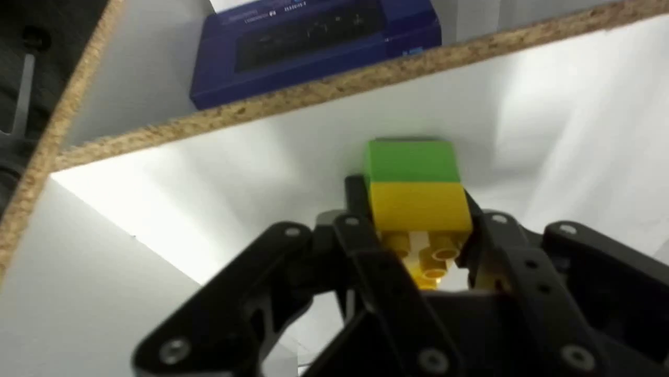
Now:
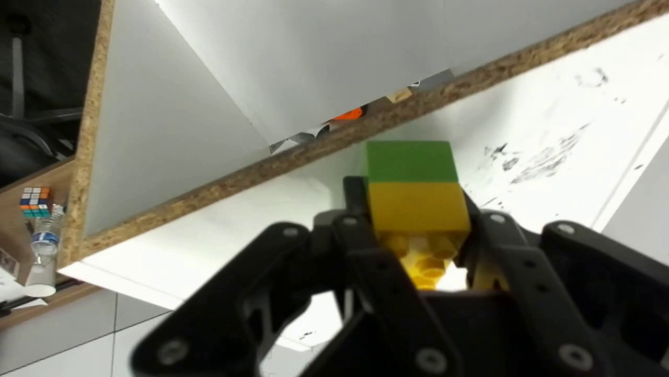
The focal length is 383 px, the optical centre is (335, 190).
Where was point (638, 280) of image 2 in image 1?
on the gripper
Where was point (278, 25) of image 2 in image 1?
hidden
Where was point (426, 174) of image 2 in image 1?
moved
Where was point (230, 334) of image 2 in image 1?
on the gripper
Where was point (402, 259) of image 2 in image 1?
moved
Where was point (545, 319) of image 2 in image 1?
on the gripper
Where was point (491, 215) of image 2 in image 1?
on the gripper
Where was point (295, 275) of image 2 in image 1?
on the gripper
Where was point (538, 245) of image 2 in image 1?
on the gripper
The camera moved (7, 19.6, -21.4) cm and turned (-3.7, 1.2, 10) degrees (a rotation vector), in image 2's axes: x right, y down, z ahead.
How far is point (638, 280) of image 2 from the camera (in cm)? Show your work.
Match in image 1: it moves with the camera, so can't triangulate
Depth ≈ 9.8 cm
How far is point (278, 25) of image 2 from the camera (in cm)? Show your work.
Match in image 1: hidden, so can't triangulate
Depth ≈ 42.8 cm
